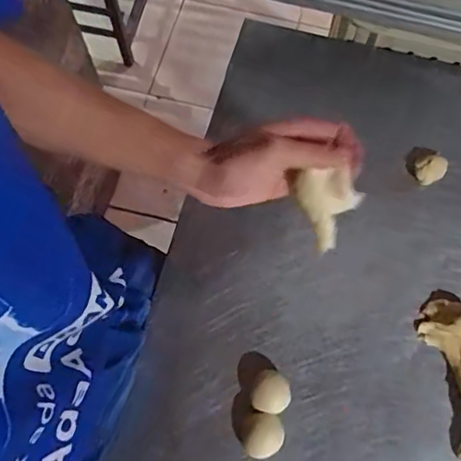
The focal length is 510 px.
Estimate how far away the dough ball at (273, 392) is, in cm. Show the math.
Edge pixels: (270, 369), (270, 414)
True size ≈ 4.6 cm
Size in pixels = 414 - 369 = 45 px
Distance from the camera = focal length * true size / size in pixels = 510 * 4.6 / 45 = 52.1 cm
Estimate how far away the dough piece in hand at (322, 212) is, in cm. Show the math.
Edge pixels: (324, 168), (324, 253)
True size ≈ 7.1 cm
Size in pixels = 253 - 168 = 85 px
Distance from the camera = focal length * true size / size in pixels = 510 * 7.1 / 85 = 42.6 cm
